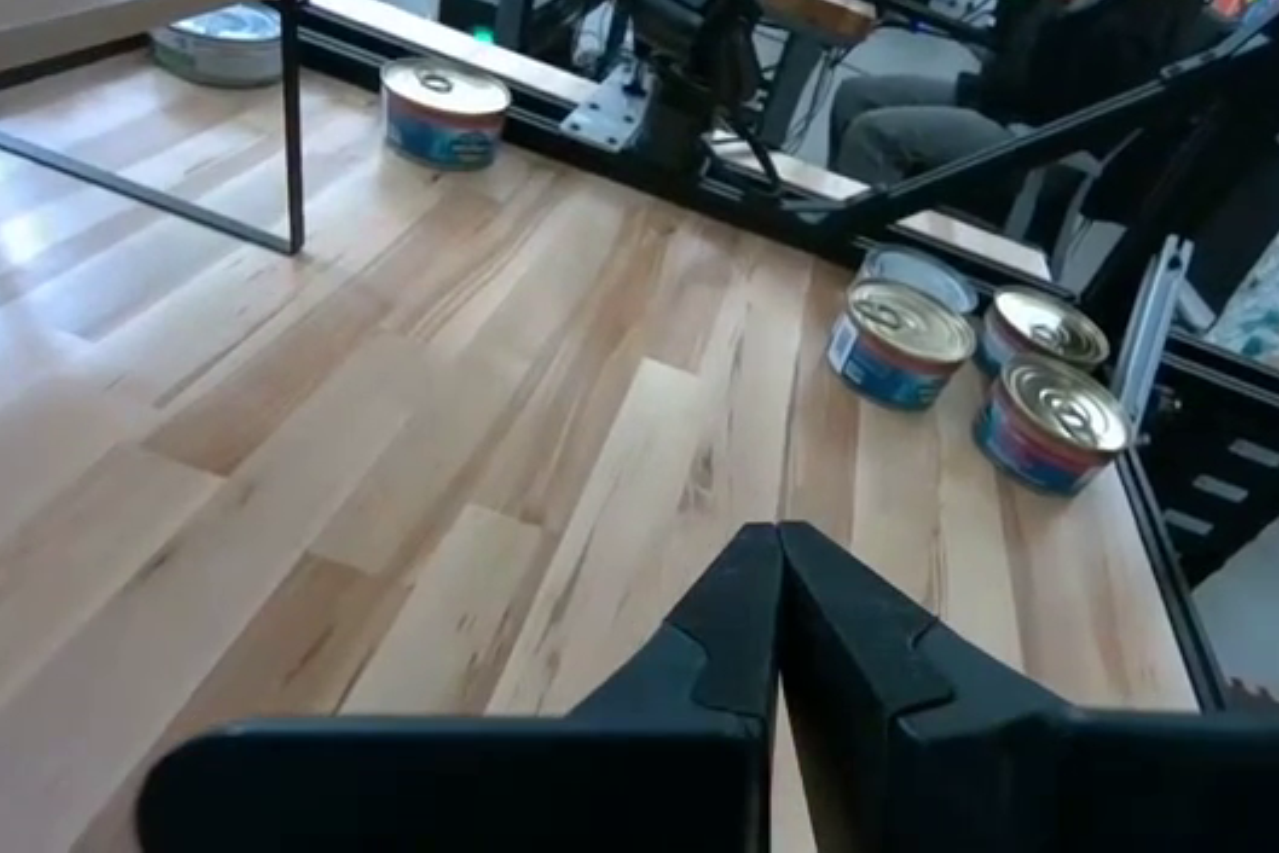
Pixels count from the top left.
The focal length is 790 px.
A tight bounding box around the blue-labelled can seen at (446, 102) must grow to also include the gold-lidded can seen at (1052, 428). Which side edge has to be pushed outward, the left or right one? Right
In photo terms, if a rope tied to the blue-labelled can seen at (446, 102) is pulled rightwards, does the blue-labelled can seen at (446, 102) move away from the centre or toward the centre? Toward the centre
